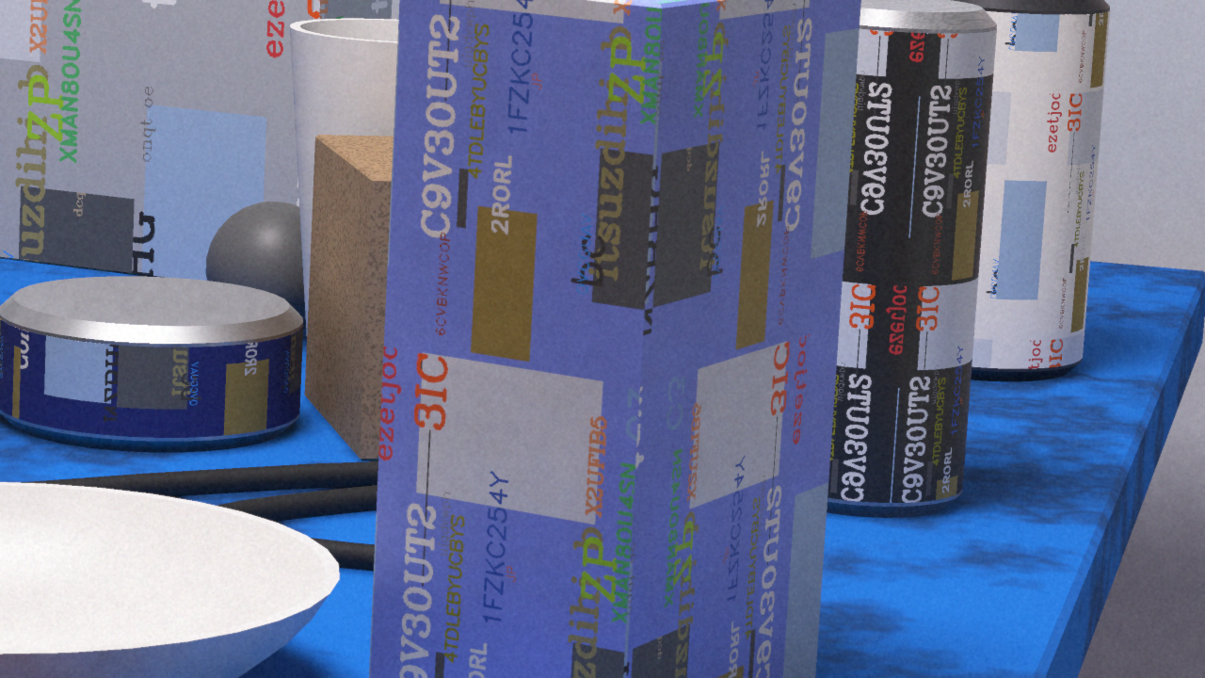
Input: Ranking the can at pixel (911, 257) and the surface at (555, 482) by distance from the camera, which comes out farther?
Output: The can at pixel (911, 257), by depth.
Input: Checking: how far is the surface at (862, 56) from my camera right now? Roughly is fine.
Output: 97 centimetres.
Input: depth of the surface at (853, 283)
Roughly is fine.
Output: Estimated at 98 centimetres.
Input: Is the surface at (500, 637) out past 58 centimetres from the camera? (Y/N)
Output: Y
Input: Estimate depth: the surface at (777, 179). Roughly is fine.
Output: 78 centimetres.
